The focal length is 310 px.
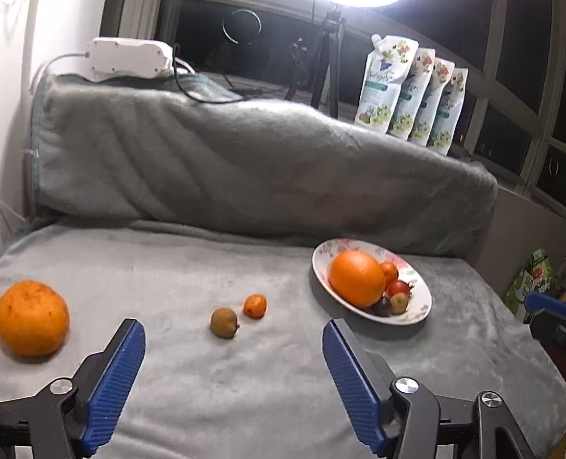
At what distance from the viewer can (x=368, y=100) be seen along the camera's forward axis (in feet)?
2.05

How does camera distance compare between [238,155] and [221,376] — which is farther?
[238,155]

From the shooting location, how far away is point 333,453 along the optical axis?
0.665ft

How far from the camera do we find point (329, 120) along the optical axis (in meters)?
0.43

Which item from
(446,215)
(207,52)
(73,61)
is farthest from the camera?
(207,52)

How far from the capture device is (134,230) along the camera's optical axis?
15.98 inches

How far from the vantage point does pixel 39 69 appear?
0.29m

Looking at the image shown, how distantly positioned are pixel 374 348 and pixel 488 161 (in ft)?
5.55

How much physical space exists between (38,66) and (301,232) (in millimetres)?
466

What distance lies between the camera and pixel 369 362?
0.287 feet

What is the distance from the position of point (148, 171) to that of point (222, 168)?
0.10 meters

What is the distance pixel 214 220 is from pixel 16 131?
1.038 ft

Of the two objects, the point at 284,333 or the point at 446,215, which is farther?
the point at 446,215

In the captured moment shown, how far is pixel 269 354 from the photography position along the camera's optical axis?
0.943 ft

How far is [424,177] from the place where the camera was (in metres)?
0.49

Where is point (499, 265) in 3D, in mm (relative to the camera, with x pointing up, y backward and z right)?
(-90, -707, 600)

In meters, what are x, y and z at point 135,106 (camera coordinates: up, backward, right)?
(0.157, -0.340, -0.179)
